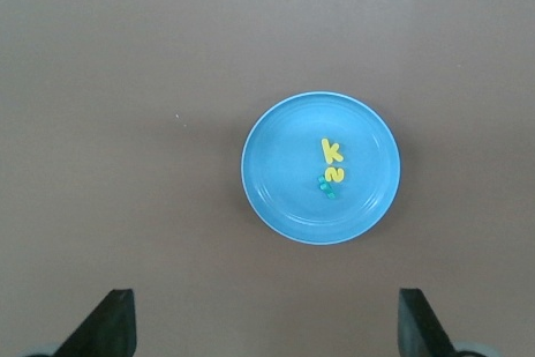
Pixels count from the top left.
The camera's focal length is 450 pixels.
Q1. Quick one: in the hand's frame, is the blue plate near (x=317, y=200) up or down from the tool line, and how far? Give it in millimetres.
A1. 67 mm down

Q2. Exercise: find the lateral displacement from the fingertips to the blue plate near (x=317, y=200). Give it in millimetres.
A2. 37 mm to the right

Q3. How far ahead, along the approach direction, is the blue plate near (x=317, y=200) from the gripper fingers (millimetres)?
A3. Approximately 416 mm

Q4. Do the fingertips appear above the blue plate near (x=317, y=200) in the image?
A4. No

